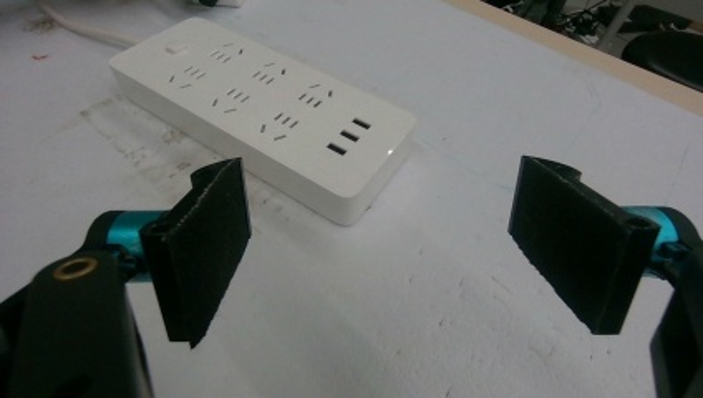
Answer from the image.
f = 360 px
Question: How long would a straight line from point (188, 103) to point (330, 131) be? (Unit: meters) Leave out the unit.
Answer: 0.097

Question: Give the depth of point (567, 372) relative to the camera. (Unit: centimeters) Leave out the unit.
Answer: 17.9

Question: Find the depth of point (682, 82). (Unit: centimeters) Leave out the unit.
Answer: 75.3

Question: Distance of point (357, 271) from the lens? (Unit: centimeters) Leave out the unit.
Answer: 20.4

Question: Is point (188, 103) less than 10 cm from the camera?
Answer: no

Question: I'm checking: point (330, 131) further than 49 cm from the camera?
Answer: no

